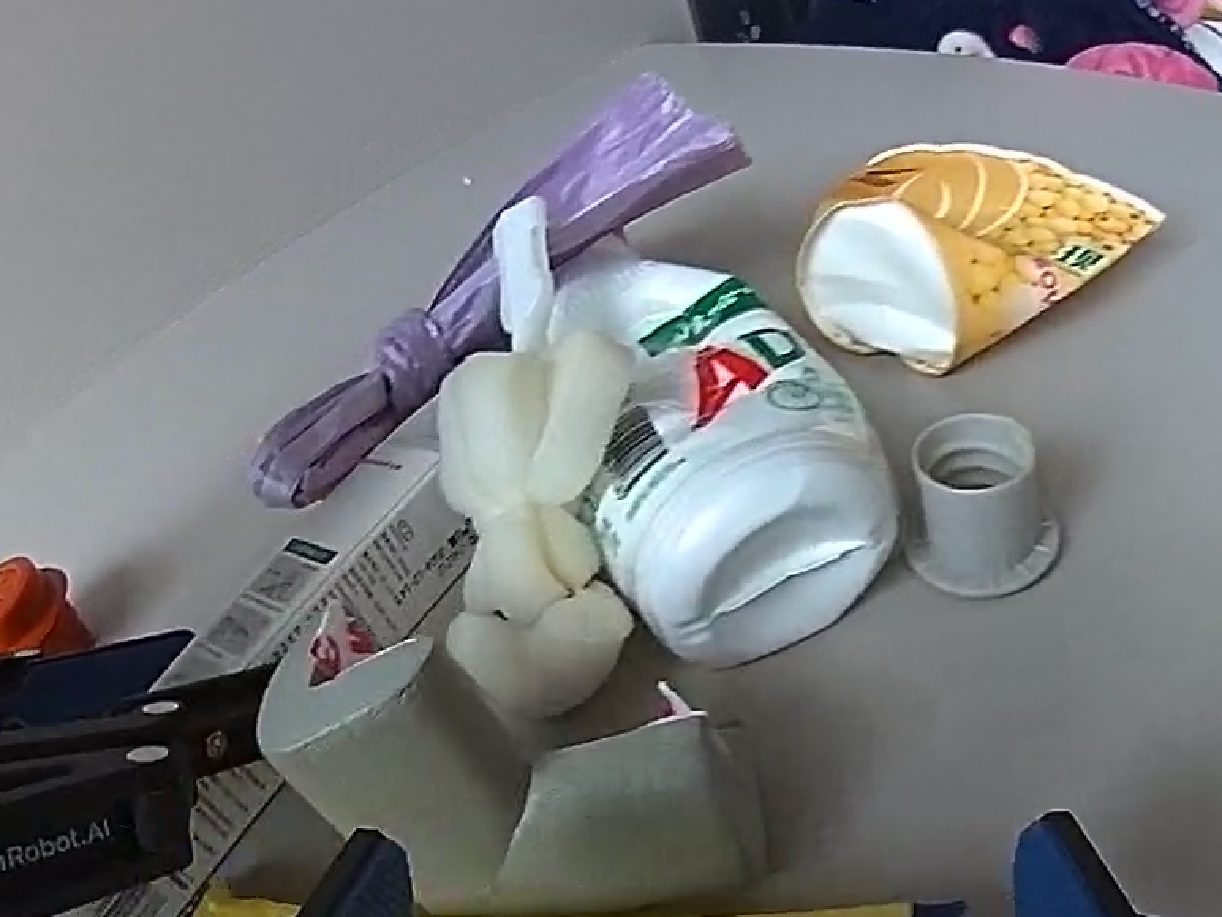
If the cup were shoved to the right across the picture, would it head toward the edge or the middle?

the edge

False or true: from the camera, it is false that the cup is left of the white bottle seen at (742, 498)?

true

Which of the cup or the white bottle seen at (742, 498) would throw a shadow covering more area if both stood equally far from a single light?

the white bottle

